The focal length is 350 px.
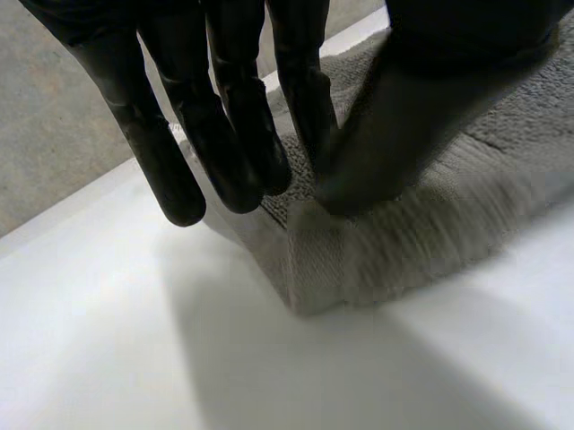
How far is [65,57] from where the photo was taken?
19.41 inches

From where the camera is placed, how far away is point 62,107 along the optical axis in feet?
1.668

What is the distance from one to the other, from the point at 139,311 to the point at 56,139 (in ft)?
1.321

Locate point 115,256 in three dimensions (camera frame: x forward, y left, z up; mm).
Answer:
(307, 151, -34)

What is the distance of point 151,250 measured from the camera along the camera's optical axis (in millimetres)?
295

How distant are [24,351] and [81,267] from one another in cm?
7.8

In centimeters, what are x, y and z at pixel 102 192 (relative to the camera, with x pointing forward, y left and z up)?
(49.1, 26.0, 3.6)

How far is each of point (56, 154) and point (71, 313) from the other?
353 millimetres

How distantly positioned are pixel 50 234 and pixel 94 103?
0.240 meters

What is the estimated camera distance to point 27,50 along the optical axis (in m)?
0.472

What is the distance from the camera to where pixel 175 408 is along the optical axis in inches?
7.20

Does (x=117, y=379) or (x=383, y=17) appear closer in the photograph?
(x=117, y=379)

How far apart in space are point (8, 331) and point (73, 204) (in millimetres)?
260

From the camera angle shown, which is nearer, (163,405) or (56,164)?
(163,405)

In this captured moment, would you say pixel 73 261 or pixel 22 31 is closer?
pixel 73 261

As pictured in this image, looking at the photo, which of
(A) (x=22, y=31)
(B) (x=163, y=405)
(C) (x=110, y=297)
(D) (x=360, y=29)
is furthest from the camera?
(D) (x=360, y=29)

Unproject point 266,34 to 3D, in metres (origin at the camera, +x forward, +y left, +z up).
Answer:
(0.608, 0.037, 0.320)

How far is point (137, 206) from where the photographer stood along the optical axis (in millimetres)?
366

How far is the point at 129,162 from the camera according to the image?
1.804 ft

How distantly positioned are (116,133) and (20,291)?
312mm

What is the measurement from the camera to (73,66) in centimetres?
50.0

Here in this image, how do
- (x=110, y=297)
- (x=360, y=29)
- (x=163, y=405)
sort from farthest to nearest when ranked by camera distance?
1. (x=360, y=29)
2. (x=110, y=297)
3. (x=163, y=405)

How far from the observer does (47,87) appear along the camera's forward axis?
0.494 m
